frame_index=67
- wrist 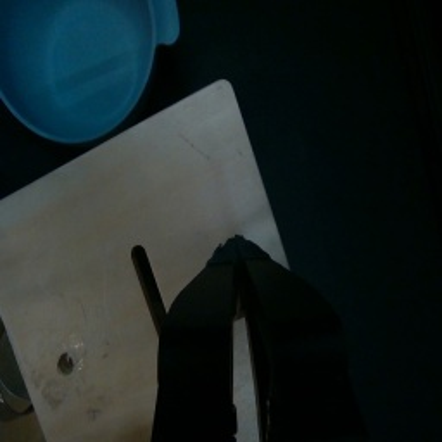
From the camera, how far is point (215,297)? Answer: 8.8 centimeters, roughly.
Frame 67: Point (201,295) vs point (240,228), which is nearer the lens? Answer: That would be point (201,295).
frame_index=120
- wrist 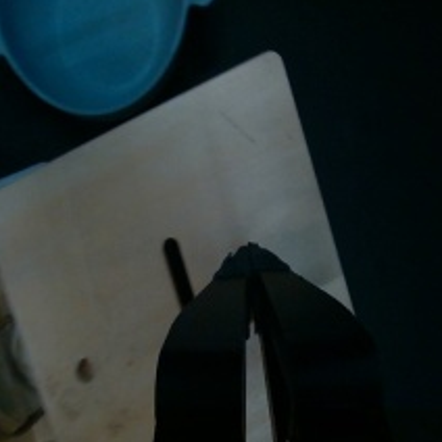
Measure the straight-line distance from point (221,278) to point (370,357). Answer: Close to 5.0 centimeters.
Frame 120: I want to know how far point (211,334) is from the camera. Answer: Roughly 8.0 centimeters from the viewpoint.
